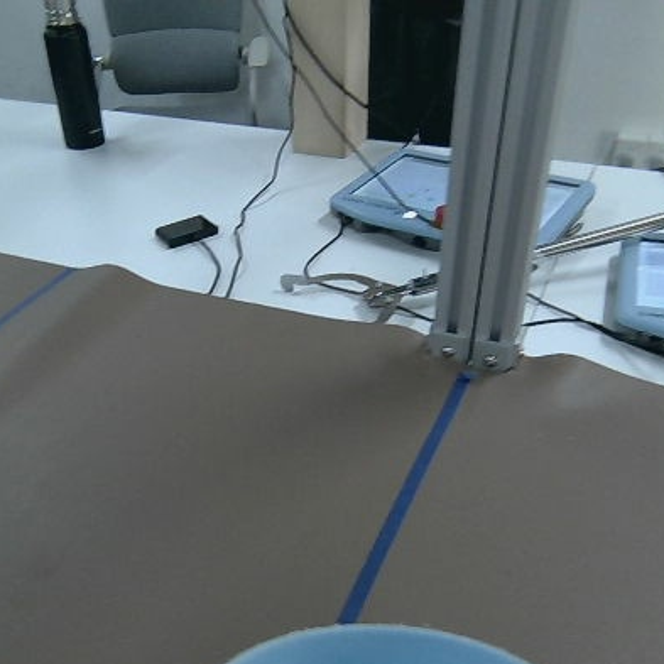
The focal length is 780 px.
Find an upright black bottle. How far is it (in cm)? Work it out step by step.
Location: (73, 76)
Edges: (50, 78), (95, 69)
Span in the image = sqrt((95 - 50)**2 + (78 - 69)**2) = 46 px
Physical span ~ 6.5 cm
Distance from the camera = focal length * physical span / span in the image = 780 * 6.5 / 46 = 110.2 cm
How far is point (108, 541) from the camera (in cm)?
47.6
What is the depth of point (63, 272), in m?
0.755
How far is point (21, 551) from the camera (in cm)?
47.3
